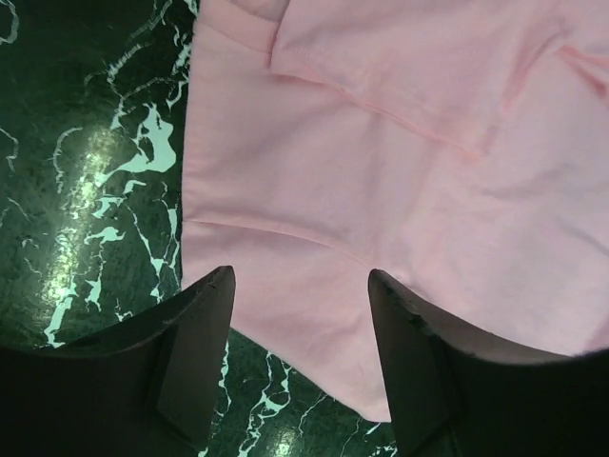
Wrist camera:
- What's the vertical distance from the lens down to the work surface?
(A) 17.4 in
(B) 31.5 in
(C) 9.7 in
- (C)
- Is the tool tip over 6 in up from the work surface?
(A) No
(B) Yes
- (A)
